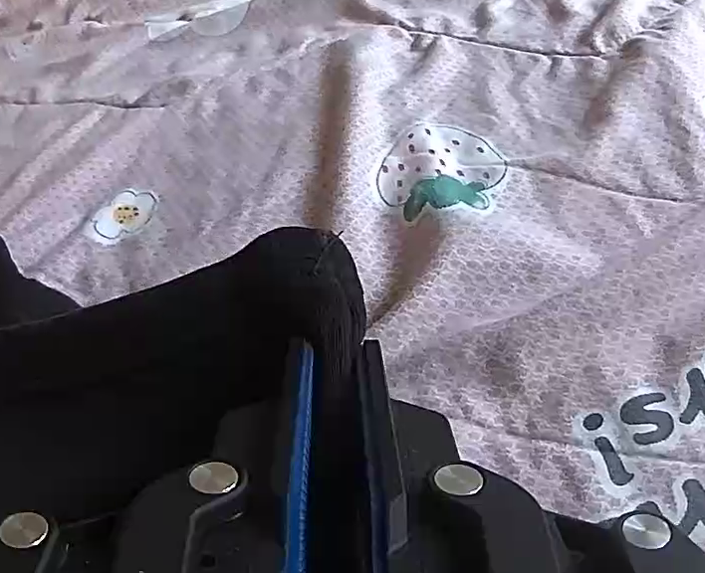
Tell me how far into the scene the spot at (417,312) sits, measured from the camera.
It's roughly 19.2 cm from the lens.
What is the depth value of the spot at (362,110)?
Around 27.3 cm.
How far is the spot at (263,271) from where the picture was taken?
14.2 cm, roughly.
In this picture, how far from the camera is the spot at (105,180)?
Depth: 26.9 cm.
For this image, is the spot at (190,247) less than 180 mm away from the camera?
no
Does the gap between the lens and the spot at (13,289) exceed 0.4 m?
no
